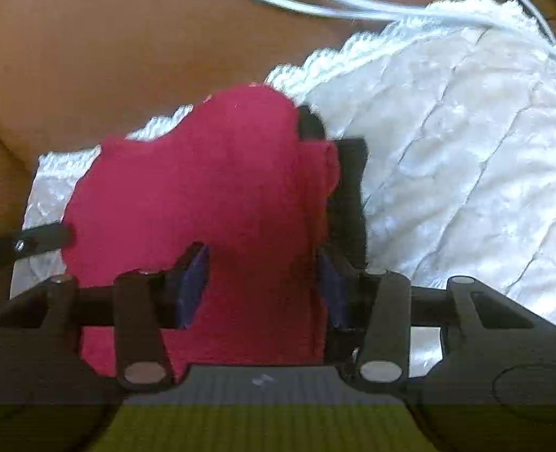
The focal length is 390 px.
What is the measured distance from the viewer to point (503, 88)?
178mm

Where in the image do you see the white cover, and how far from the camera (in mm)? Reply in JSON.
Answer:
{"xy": [475, 183], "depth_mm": 173}

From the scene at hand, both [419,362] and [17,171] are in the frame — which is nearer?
[419,362]

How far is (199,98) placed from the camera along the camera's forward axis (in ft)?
0.969

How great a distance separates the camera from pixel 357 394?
0.058m

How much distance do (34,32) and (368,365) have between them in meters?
0.401

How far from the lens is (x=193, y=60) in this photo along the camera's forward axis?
275 mm

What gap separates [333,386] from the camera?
60mm

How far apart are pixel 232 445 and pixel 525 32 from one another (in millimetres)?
252

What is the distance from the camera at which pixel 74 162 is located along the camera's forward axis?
1.179 ft

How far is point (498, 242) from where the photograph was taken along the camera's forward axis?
0.526ft

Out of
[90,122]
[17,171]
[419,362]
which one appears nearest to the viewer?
[419,362]

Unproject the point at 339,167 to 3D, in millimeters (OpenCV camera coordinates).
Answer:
(31, -29, 199)

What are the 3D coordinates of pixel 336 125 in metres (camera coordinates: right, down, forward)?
(0.034, -0.057, 0.225)

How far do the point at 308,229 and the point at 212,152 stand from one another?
0.214 ft

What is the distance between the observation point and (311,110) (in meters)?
0.217

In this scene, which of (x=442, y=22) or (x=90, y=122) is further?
(x=90, y=122)

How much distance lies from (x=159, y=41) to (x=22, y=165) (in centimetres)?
26.8
